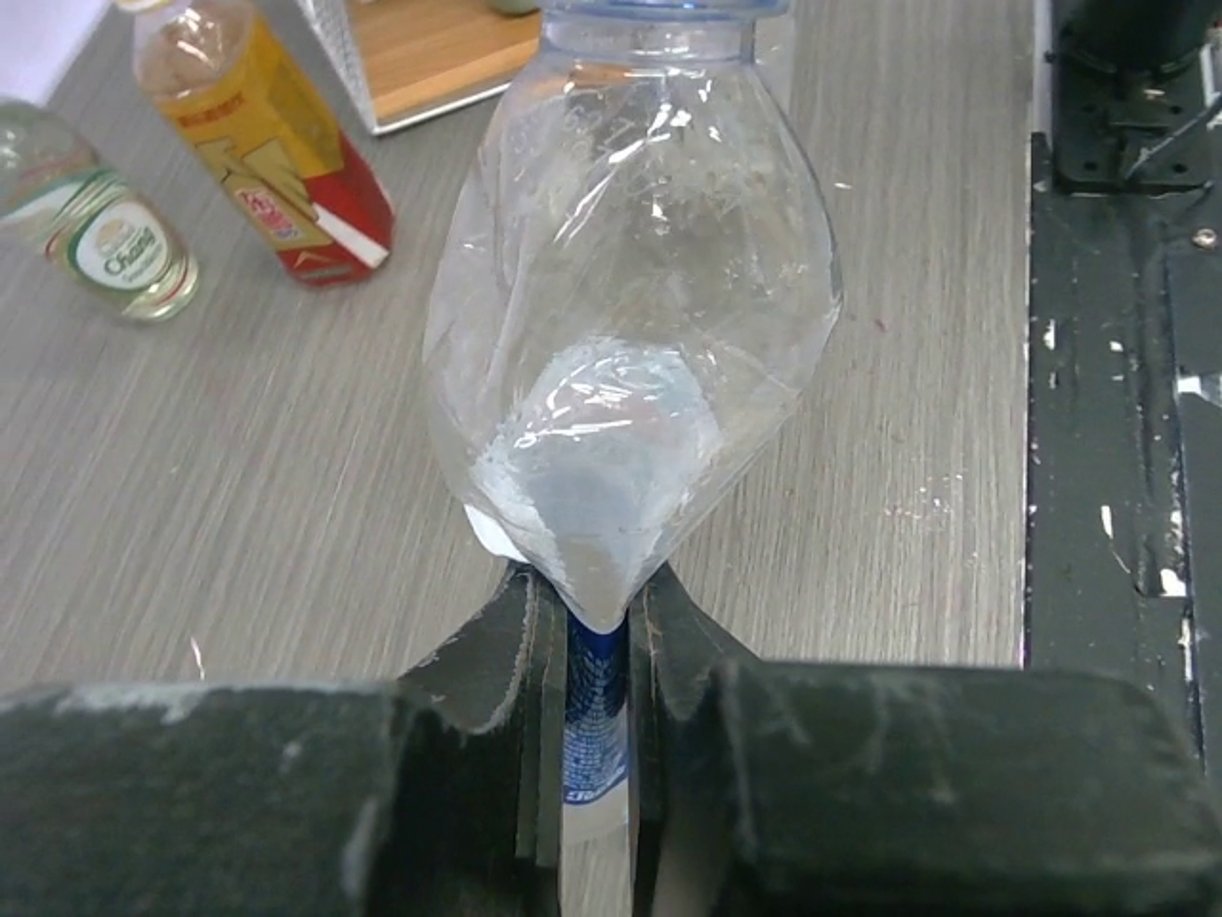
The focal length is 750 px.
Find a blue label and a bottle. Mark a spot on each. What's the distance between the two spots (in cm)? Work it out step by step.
Blue label: at (596, 717), depth ≈ 12.7 cm
Bottle: at (214, 67), depth ≈ 32.2 cm
Offset across the image ≈ 27.4 cm
Depth offset = 32.2 - 12.7 = 19.5 cm
Distance = √(offset across the image² + depth offset²) = √(27.4² + 19.5²) = 33.6 cm
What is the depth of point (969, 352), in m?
0.363
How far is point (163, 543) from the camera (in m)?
0.397
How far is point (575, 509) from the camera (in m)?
0.099
